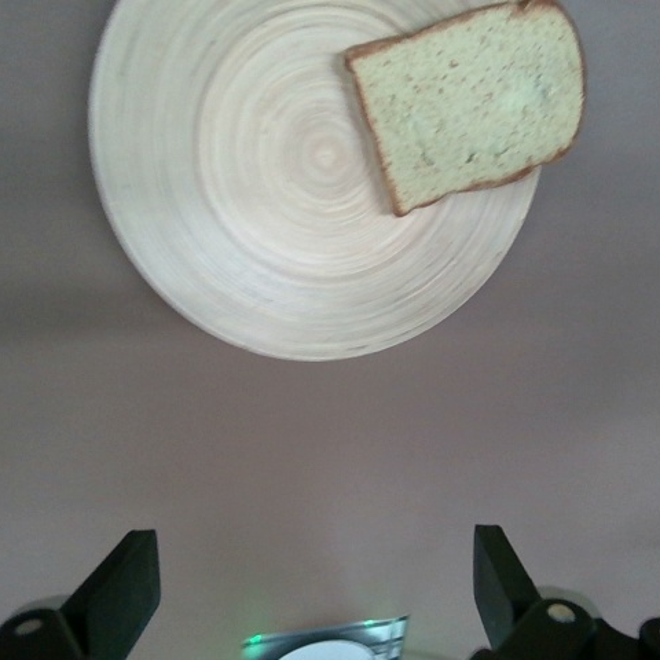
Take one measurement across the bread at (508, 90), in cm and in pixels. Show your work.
Actual span ~ 14.0 cm
Edge pixels: (373, 132), (583, 67)
Apparent span = sqrt((583 - 373)**2 + (132 - 67)**2) = 220 px
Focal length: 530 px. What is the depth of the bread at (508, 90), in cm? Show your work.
Distance from the camera = focal length * actual span / apparent span = 530 * 14.0 / 220 = 33.7 cm
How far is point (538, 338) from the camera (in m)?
0.505
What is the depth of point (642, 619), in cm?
77.1
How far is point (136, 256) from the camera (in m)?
0.362
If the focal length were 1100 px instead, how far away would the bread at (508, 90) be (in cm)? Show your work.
Distance from the camera = focal length * actual span / apparent span = 1100 * 14.0 / 220 = 70.0 cm
